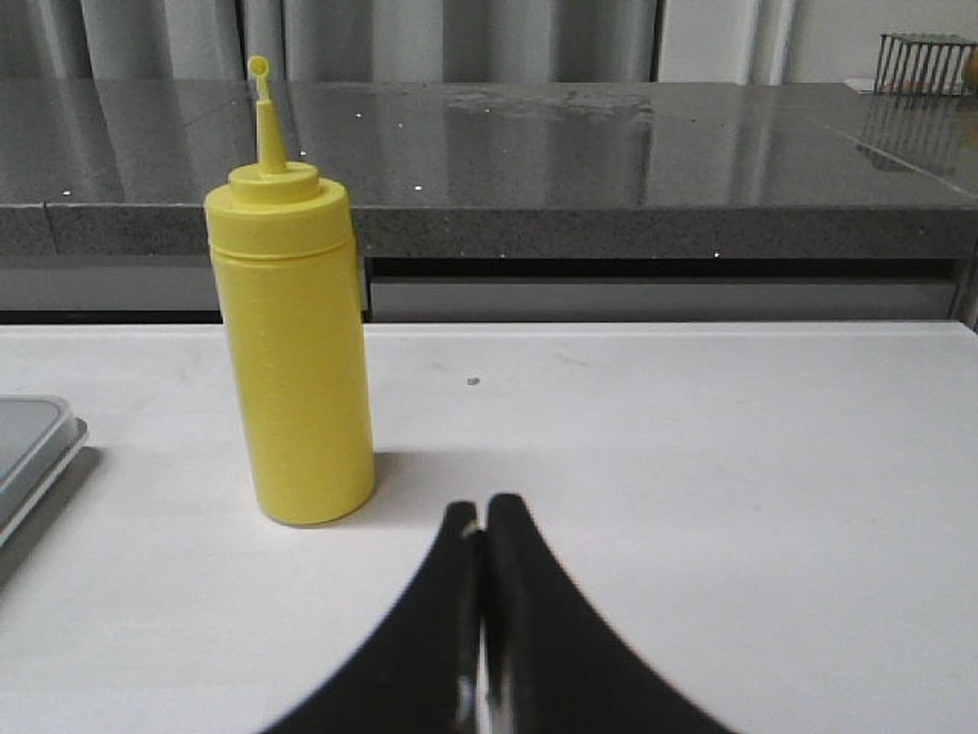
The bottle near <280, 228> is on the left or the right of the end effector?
left
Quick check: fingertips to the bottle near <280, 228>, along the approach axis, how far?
0.208 metres
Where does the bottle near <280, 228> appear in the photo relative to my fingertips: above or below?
above
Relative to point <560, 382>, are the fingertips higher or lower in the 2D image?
lower
